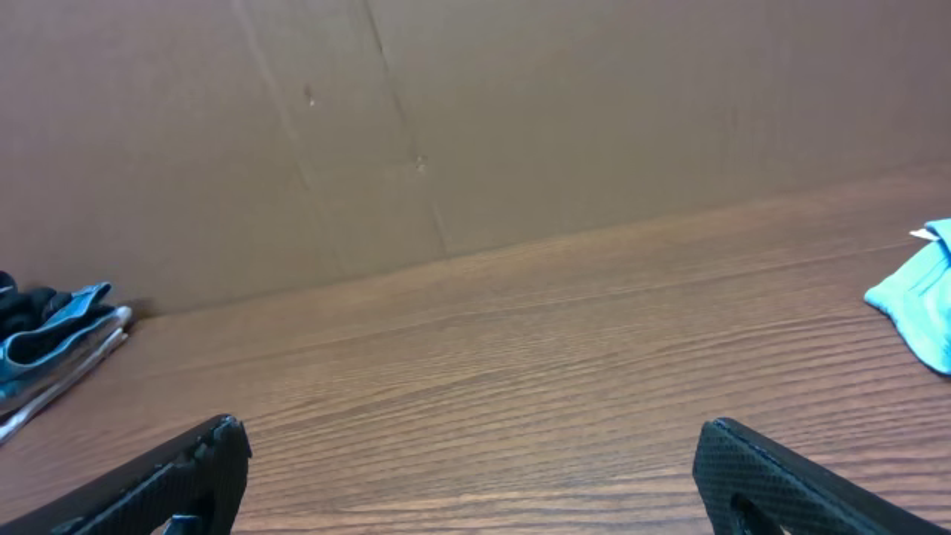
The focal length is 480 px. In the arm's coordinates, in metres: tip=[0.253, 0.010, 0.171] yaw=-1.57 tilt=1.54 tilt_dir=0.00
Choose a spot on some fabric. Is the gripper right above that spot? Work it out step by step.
Fabric: at (910, 296)
Spot straight below the gripper: below the picture
Offset right in the picture ≈ 0.289 m
Offset up in the picture ≈ 0.237 m
Picture right, in the arm's axes = (cos(yaw), sin(yaw)) = (cos(-1.57), sin(-1.57)) = (0.001, -1.000)
Picture up, in the arm's axes = (-sin(yaw), cos(yaw)) = (1.000, 0.001)
Move = offset right × picture right + offset up × picture up = 0.289 × (0.001, -1.000) + 0.237 × (1.000, 0.001) = (0.237, -0.289) m
New position = tip + move = (0.253, 0.010) + (0.237, -0.289) = (0.490, -0.279) m
Distance to move = √(0.237² + (-0.289)²) = 0.374 m
Lined up (within 0.02 m)? 0.374 ≥ 0.02, so no
